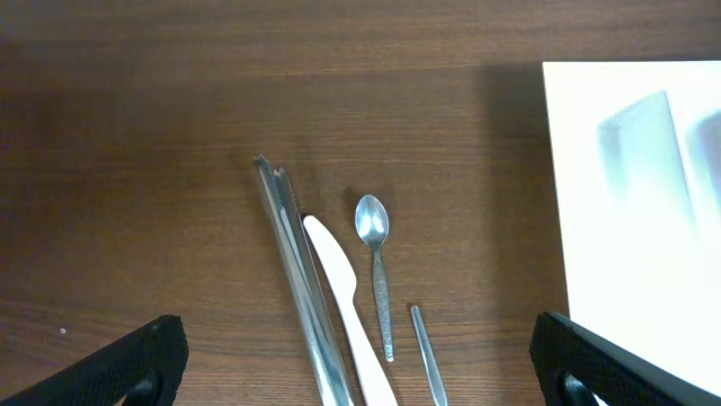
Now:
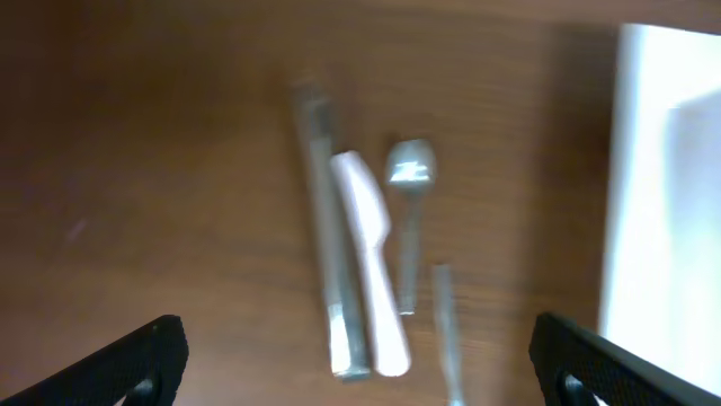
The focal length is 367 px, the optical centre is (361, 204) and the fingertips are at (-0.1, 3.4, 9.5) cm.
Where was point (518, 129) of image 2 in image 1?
[464, 167]
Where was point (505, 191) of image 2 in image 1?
[461, 227]
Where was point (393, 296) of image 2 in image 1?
[374, 345]
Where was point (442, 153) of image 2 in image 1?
[395, 202]
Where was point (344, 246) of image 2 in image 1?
[322, 302]
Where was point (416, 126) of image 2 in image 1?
[367, 182]
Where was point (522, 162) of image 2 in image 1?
[471, 198]
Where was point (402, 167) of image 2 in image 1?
[361, 222]
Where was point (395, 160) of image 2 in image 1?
[353, 216]
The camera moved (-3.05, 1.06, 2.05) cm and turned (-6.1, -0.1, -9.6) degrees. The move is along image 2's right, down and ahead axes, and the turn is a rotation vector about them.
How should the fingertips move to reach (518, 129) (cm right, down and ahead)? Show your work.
In image 1: (464, 167)
Lens distortion: small
Without the rotation = (464, 167) rotated by (6.1, 0.1, 9.6) degrees = (474, 145)
Shift in x = 474 - 518 = -44 px
Pixels from centre = 474 - 361 = 113 px
Depth = (focal length * move right - pixels from centre * move ahead) / shift = (367 * (-3.05) - 113 * 2.05) / (-44) = (-1119.35 - 231.65) / (-44) = -1351 / (-44) = 30.7 cm
Right of the camera = (x - centre x) * depth / focal length = (518 - 361) * 30.7 / 367 = 13.1 cm
Down from the camera = (y - centre y) * depth / focal length = (129 - 204) * 30.7 / 367 = -6.3 cm
Offset = (right, down, depth) - fingertips = (13.1, -6.3, 30.7) - (-0.1, 3.4, 9.5) = (13.2, -9.7, 21.2) cm
Between the fingers? no
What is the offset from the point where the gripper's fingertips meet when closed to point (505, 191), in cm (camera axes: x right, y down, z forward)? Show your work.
In image 1: (461, 227)
Lens distortion: small
Without the rotation = (461, 227) rotated by (6.1, 0.1, 9.6) degrees = (459, 204)
Shift in x = 459 - 505 = -46 px
Pixels from centre = 459 - 361 = 98 px
Depth = (focal length * move right - pixels from centre * move ahead) / shift = (367 * (-3.05) - 98 * 2.05) / (-46) = (-1119.35 - 200.9) / (-46) = -1320.25 / (-46) = 28.7 cm
Right of the camera = (x - centre x) * depth / focal length = (505 - 361) * 28.7 / 367 = 11.3 cm
Down from the camera = (y - centre y) * depth / focal length = (191 - 204) * 28.7 / 367 = -1.0 cm
Offset = (right, down, depth) - fingertips = (11.3, -1.0, 28.7) - (-0.1, 3.4, 9.5) = (11.4, -4.4, 19.2) cm
Between the fingers? no
